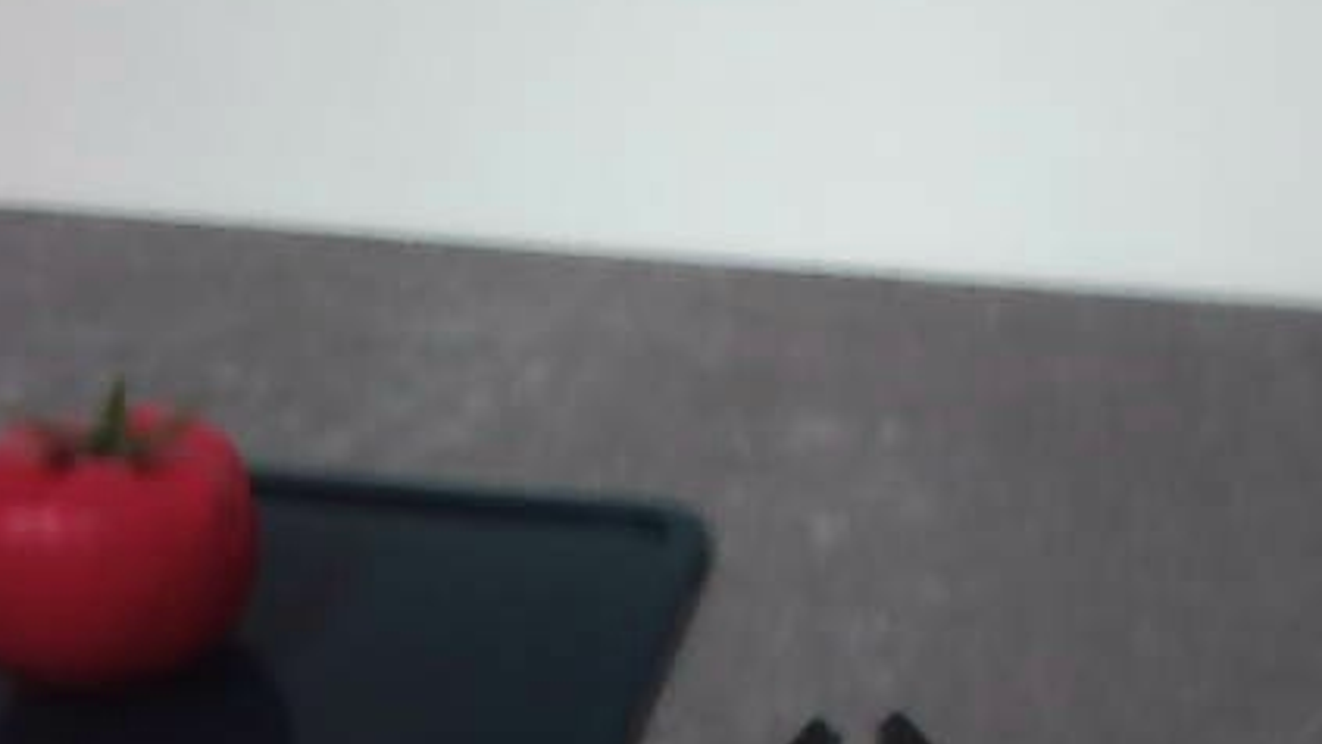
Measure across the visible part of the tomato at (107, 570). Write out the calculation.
True span ≈ 7.0 cm
Edge pixels: (49, 427), (149, 673)
Span in pixels = √((149 − 49)² + (673 − 427)²) = 266 px
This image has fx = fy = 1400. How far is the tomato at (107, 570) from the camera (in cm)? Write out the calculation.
Depth = focal length × true span ÷ span in pixels = 1400 × 7.0 ÷ 266 = 36.8 cm
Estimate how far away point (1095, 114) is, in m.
0.681
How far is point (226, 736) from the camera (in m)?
0.365
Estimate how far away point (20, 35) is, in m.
0.718
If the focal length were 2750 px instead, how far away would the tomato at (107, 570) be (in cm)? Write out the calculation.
Depth = focal length × true span ÷ span in pixels = 2750 × 7.0 ÷ 266 = 72.4 cm
